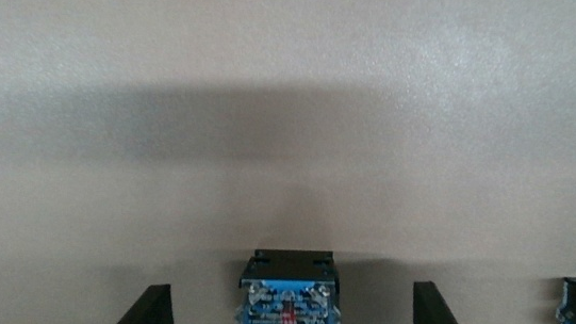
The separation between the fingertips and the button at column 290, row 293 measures 0.027 meters.
